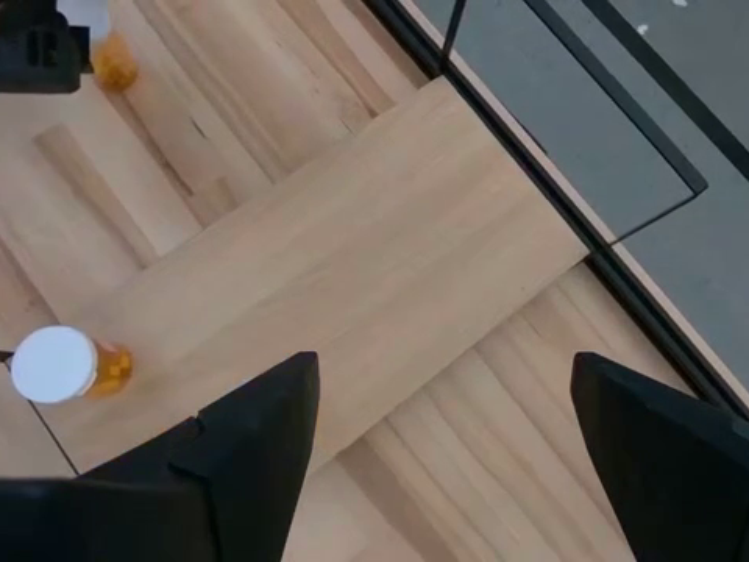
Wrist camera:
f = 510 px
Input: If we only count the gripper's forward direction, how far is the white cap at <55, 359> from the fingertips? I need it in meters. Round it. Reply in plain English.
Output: The forward distance from the fingertips along the gripper's axis to the white cap at <55, 359> is 0.17 meters.
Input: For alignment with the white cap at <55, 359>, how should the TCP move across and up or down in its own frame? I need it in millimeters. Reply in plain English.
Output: In the tool frame, pointing the fingers straight at the white cap at <55, 359> calls for a shift of 217 millimeters left and 91 millimeters down.
